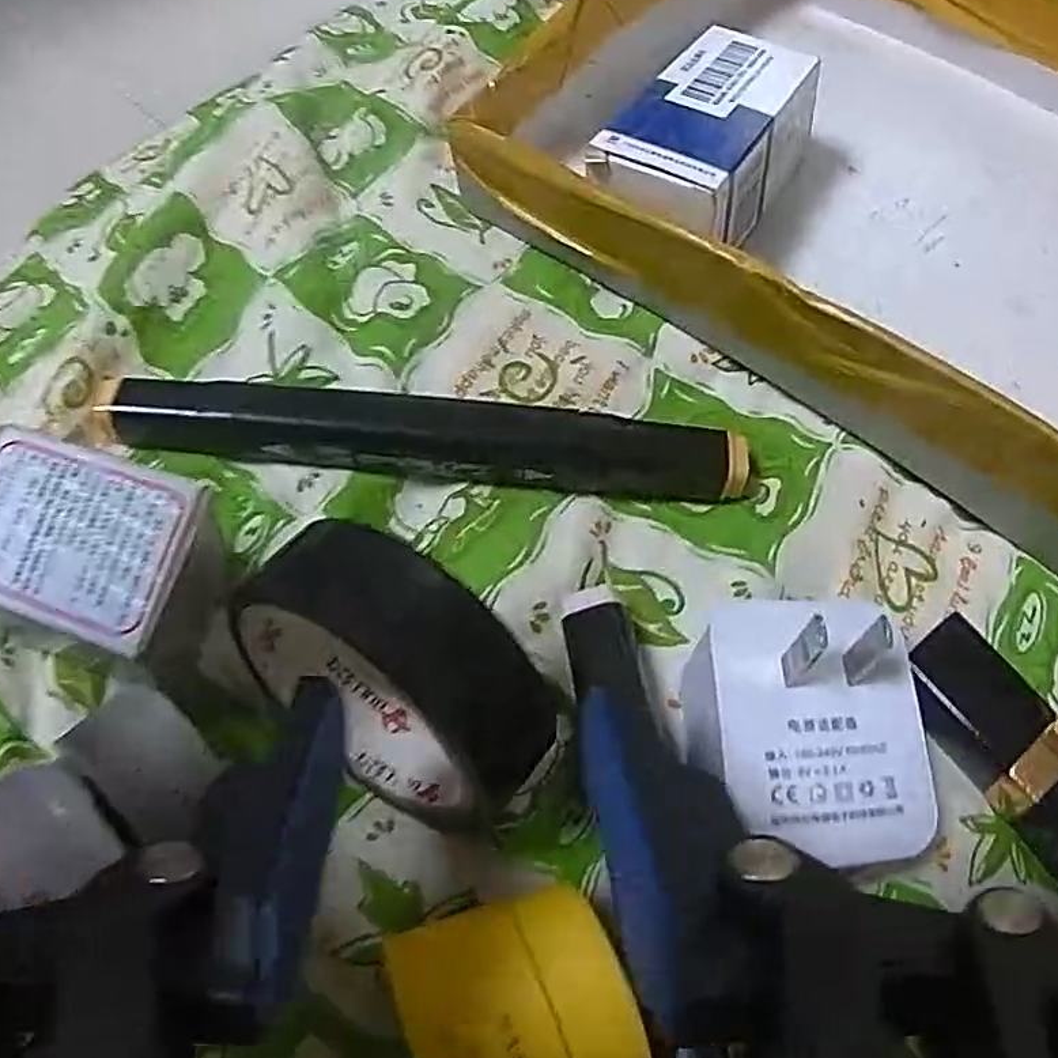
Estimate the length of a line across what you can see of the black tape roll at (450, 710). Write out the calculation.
Physical span ≈ 5.3 cm
Edge pixels: (277, 553), (519, 786)
Apparent span = sqrt((519 - 277)^2 + (786 - 553)^2) = 336 px
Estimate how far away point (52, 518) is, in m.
0.137
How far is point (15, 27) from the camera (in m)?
1.692
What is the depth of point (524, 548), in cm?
17.4
